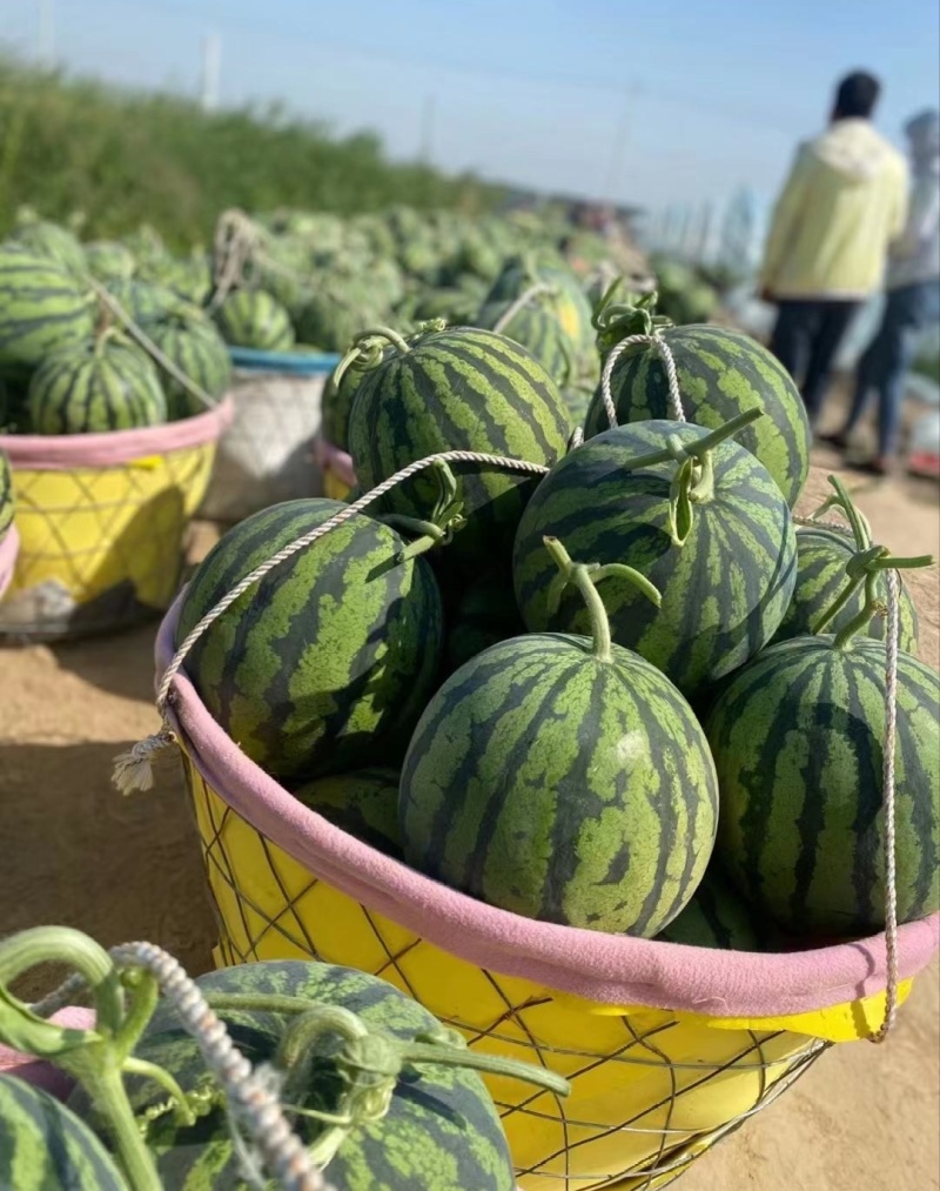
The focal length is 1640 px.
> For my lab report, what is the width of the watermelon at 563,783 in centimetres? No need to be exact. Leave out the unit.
22
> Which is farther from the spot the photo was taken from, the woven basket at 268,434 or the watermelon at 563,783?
woven basket
